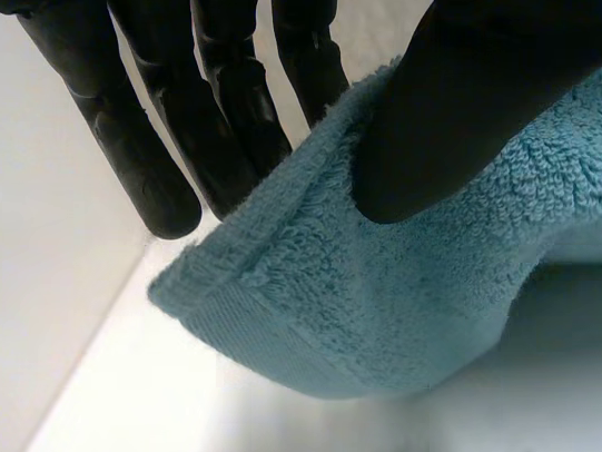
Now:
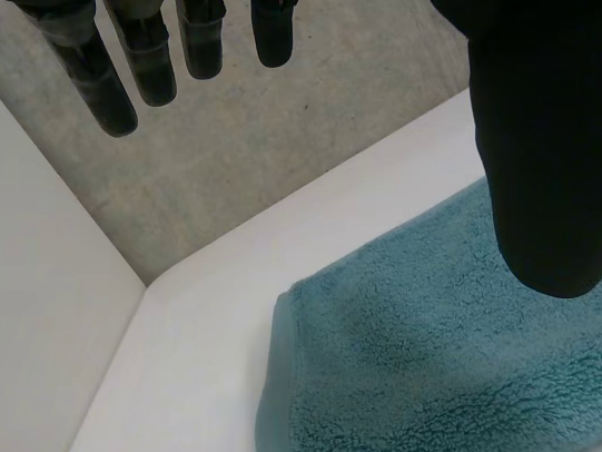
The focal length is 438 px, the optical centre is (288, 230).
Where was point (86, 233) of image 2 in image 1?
[106, 180]
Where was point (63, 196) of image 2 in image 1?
[90, 143]
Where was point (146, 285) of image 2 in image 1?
[152, 237]
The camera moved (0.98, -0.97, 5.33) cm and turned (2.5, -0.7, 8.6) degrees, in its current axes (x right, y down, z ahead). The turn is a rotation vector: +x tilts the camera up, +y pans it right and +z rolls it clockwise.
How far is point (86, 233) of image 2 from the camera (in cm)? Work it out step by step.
Match in image 1: (106, 180)
Lens distortion: small
Corrected for the turn = (106, 180) rotated by (-2.5, 0.7, -8.6) degrees = (109, 227)
Disparity in x = 109 − 86 = 23 px
Pixels from centre = 109 − 288 = -179 px
Depth = (focal length × move right − pixels from centre × move ahead) / disparity = (438 × 0.98 − (-179) × 5.33) / 23 = (429.24 − (-954.07)) / 23 = 1383.31 / 23 = 60.1 cm
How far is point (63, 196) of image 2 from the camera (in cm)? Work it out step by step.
Match in image 1: (90, 143)
Lens distortion: small
Corrected for the turn = (90, 143) rotated by (-2.5, 0.7, -8.6) degrees = (88, 193)
Disparity in x = 88 − 63 = 25 px
Pixels from centre = 88 − 288 = -200 px
Depth = (focal length × move right − pixels from centre × move ahead) / disparity = (438 × 0.98 − (-200) × 5.33) / 25 = (429.24 − (-1066)) / 25 = 1495.24 / 25 = 59.8 cm
